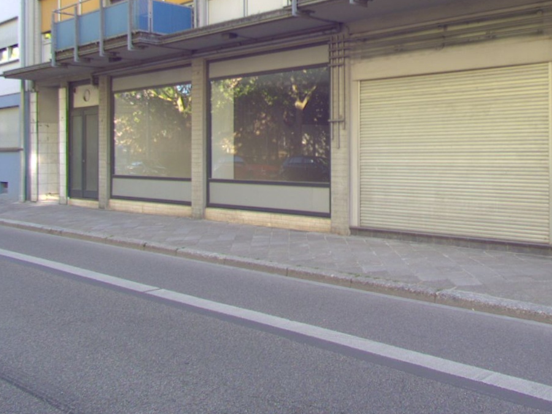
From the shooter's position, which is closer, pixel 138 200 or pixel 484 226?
pixel 484 226

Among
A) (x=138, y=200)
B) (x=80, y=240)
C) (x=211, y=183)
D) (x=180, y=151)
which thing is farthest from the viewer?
(x=180, y=151)

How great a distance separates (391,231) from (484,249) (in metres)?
1.57

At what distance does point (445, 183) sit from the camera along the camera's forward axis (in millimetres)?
9141

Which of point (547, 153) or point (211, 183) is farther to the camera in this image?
point (211, 183)

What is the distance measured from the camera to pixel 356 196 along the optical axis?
34.0 ft

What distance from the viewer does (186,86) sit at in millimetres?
14129

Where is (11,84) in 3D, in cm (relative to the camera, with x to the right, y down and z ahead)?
(-844, -385, 1997)

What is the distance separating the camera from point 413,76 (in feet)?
30.9

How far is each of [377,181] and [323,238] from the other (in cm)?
130

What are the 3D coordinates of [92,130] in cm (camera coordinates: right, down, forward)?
(-491, -203, 1673)

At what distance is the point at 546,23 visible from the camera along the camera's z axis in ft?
25.7

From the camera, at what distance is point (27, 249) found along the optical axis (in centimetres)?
1104

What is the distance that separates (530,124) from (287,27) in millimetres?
4566

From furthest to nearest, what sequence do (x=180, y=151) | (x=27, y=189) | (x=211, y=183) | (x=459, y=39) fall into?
(x=27, y=189), (x=180, y=151), (x=211, y=183), (x=459, y=39)

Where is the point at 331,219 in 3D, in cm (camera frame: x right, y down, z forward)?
(98, 20, 1067)

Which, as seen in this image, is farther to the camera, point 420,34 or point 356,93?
point 356,93

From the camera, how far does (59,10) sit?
17623mm

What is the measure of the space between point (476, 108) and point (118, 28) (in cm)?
770

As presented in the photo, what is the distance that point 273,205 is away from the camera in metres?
11.9

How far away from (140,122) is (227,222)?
5.35 metres

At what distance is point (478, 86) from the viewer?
8.60 metres

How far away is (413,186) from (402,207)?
0.38m
